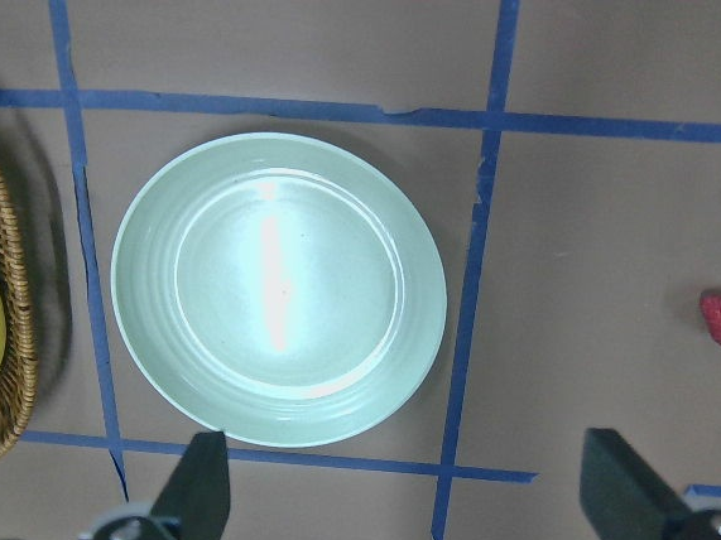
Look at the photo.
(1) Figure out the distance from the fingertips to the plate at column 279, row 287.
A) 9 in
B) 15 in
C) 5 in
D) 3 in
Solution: A) 9 in
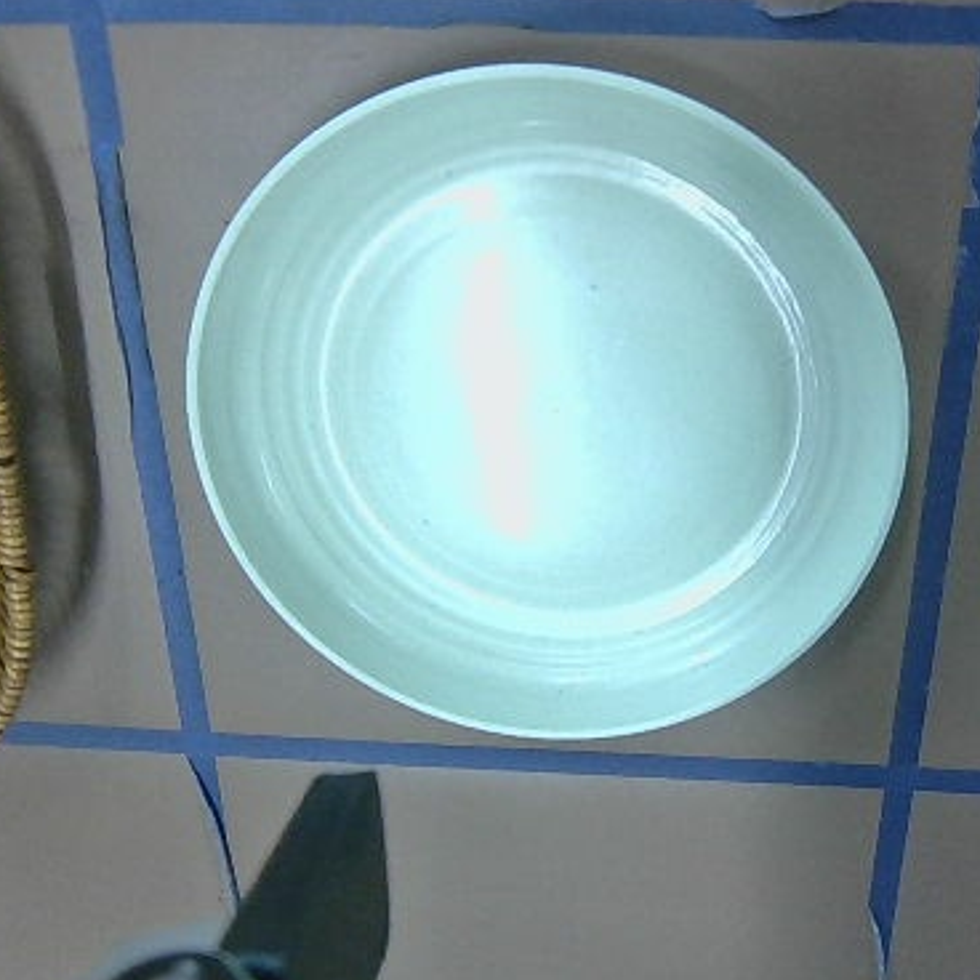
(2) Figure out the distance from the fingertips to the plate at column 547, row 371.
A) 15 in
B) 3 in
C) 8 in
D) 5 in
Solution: C) 8 in
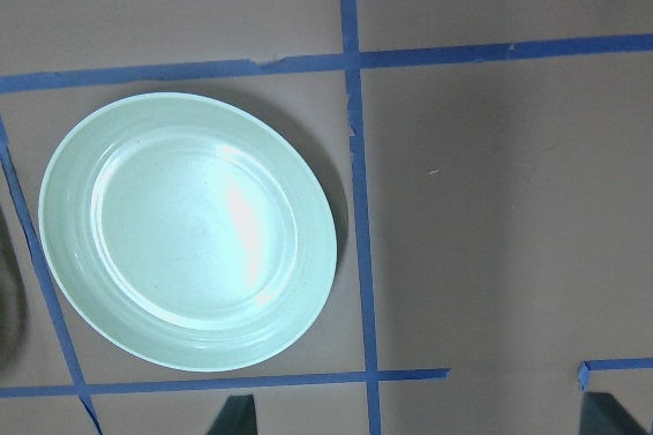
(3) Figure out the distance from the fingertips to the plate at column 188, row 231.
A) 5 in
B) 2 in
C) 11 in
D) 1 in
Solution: C) 11 in
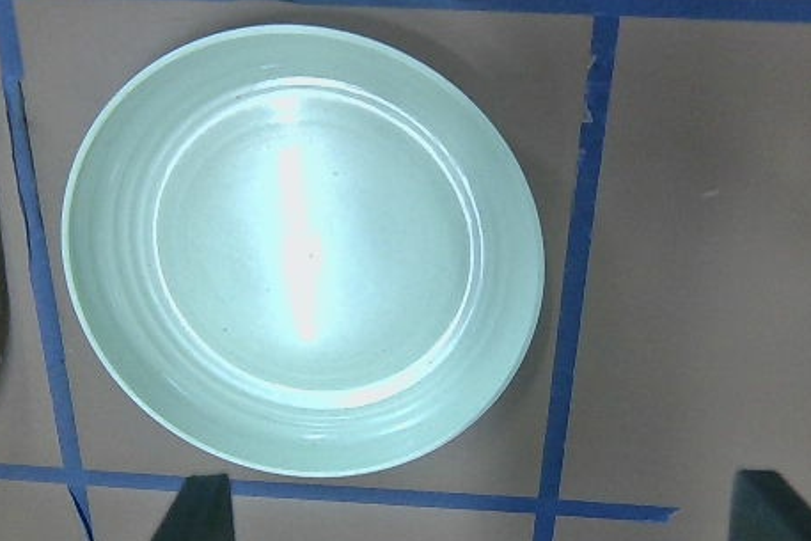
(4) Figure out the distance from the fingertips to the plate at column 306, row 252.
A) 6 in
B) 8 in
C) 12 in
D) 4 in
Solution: B) 8 in
